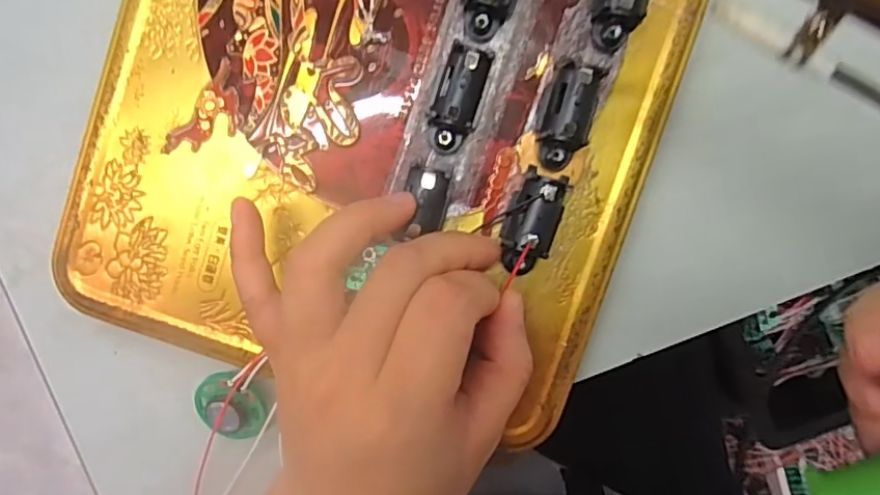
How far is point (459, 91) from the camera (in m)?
0.193
